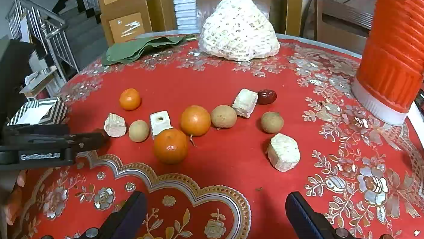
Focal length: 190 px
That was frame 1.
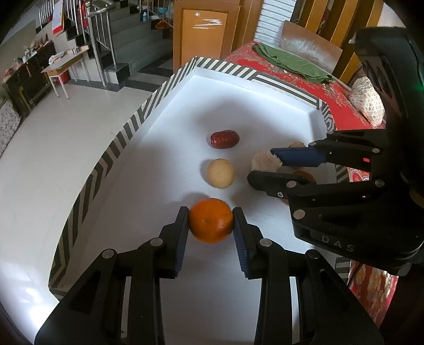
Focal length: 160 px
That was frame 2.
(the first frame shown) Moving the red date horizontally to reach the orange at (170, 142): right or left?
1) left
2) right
1
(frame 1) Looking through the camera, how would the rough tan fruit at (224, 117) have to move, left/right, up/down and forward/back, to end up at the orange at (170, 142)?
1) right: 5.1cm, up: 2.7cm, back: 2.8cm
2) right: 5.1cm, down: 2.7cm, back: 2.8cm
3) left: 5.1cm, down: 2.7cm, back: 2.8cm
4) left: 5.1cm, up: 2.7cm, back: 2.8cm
3
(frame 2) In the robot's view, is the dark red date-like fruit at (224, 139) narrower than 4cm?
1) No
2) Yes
2
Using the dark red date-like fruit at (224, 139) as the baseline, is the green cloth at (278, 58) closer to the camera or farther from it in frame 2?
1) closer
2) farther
2
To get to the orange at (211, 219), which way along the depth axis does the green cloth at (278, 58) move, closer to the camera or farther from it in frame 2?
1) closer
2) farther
1
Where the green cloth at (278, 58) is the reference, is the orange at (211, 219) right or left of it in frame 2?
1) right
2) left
2
